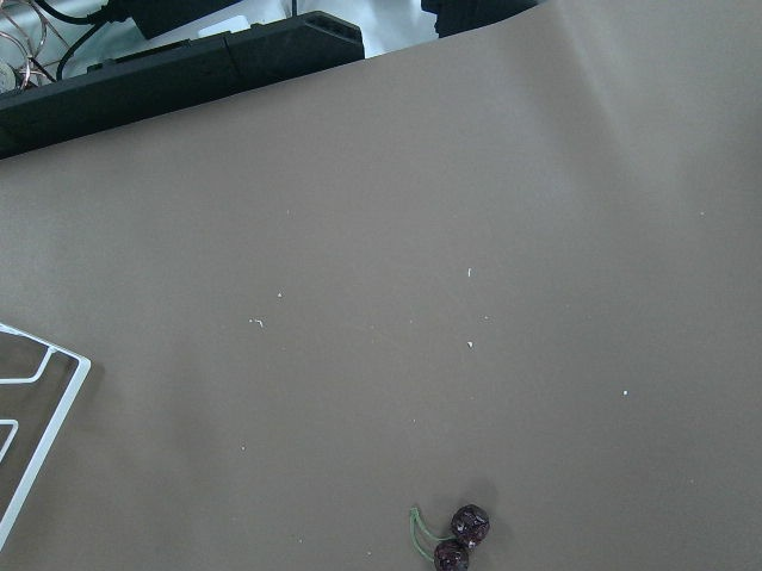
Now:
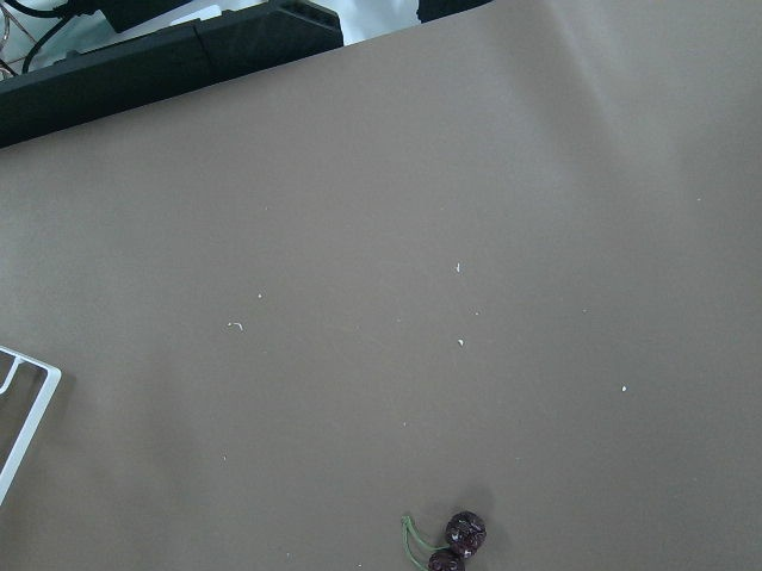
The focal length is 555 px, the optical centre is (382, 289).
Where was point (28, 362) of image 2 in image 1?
[60, 352]
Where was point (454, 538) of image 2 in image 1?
[460, 529]
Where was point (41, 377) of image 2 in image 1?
[72, 366]
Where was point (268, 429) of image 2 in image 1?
[285, 422]
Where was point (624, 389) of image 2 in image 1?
[625, 393]
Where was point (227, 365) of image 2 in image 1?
[247, 360]
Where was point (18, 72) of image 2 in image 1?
[53, 75]
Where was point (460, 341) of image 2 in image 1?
[470, 343]
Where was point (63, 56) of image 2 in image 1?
[95, 61]
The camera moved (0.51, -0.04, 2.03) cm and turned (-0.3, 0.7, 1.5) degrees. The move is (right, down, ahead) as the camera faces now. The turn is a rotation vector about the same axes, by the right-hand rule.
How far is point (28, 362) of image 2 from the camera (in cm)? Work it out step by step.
Same point in image 1: (60, 352)
Lens distortion: small
Corrected for the turn = (60, 352) rotated by (0.3, -0.7, -1.5) degrees = (53, 358)
Disparity in x = 53 − 28 = 25 px
Pixels from centre = 53 − 382 = -329 px
Depth = (focal length × move right − pixels from centre × move ahead) ÷ disparity = (555 × 0.51 − (-329) × 2.03) ÷ 25 = (283.05 − (-667.87)) ÷ 25 = 950.92 ÷ 25 = 38.0 cm
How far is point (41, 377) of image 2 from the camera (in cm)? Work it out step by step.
Same point in image 1: (72, 366)
Lens distortion: small
Corrected for the turn = (72, 366) rotated by (0.3, -0.7, -1.5) degrees = (65, 372)
Disparity in x = 65 − 41 = 24 px
Pixels from centre = 65 − 382 = -317 px
Depth = (focal length × move right − pixels from centre × move ahead) ÷ disparity = (555 × 0.51 − (-317) × 2.03) ÷ 24 = (283.05 − (-643.51)) ÷ 24 = 926.56 ÷ 24 = 38.6 cm
